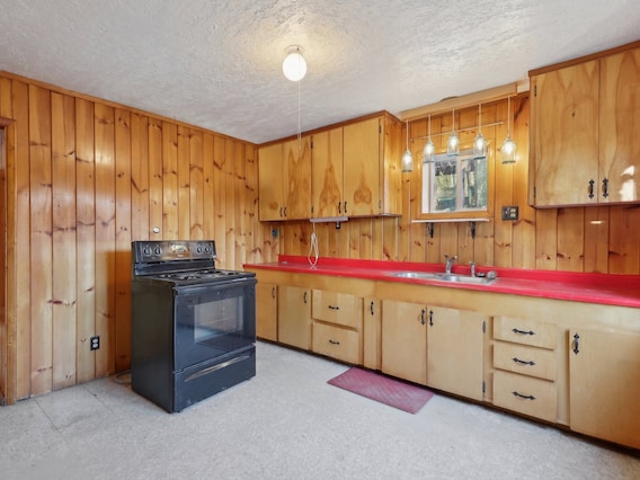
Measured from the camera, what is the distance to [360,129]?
3.26m

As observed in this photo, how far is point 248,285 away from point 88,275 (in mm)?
1339

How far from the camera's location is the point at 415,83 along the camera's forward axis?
101 inches

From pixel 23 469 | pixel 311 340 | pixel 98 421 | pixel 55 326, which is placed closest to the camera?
pixel 23 469

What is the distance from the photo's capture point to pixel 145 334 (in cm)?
244

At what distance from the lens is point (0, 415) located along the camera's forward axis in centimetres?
216

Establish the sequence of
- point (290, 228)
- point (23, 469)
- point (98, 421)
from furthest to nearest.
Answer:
point (290, 228), point (98, 421), point (23, 469)

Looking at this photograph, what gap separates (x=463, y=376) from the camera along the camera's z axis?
244 centimetres

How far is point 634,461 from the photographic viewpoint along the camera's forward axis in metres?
1.88

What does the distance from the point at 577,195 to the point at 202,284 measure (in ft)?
8.68

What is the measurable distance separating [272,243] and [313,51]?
8.84 ft

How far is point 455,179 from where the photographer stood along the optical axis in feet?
10.2

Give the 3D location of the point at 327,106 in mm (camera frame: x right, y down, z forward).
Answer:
(61, -1207, 2994)

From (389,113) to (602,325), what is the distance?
89.9 inches

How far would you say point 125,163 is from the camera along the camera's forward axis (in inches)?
115

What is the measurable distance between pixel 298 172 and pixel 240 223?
0.94m

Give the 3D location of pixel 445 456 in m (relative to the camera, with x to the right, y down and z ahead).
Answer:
(0.70, 1.21, 1.87)

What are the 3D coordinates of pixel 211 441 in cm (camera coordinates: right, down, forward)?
(-66, 121, 196)

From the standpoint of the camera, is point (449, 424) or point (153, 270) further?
point (153, 270)

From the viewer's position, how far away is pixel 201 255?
3.12 metres

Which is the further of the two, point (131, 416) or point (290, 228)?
point (290, 228)

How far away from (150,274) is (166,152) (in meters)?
1.29

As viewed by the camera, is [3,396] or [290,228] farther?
[290,228]
